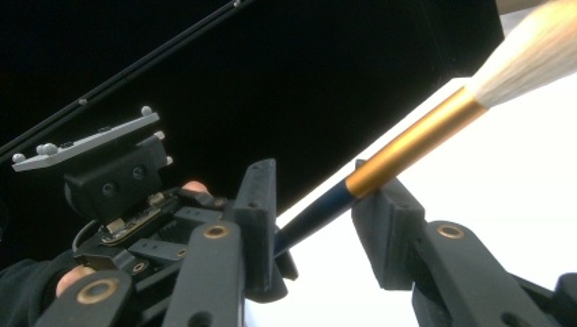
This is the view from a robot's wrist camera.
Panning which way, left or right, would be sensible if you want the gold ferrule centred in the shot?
Right
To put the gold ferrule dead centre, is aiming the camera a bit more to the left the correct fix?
No
